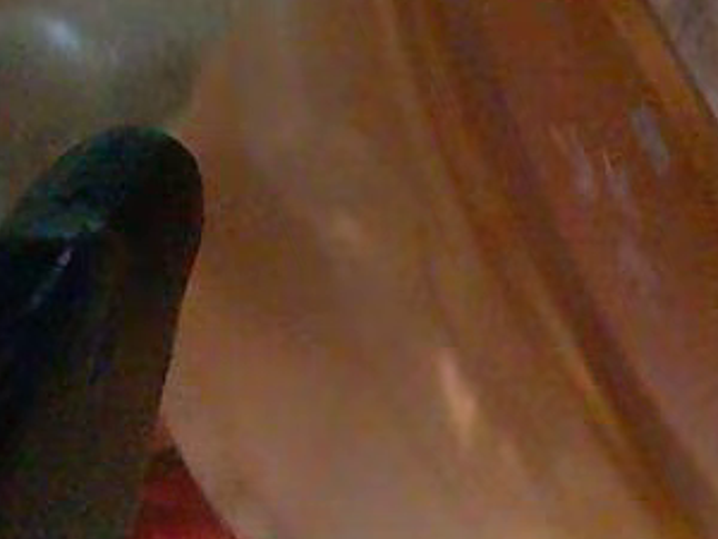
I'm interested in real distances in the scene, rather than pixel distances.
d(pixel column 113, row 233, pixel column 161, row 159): 1.5 cm.
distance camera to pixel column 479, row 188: 9.0 cm.
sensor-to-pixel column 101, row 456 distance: 7.8 cm.
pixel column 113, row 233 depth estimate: 8.0 cm.
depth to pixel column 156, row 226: 8.8 cm.
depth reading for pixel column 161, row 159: 9.3 cm.
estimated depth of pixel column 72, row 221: 8.0 cm.
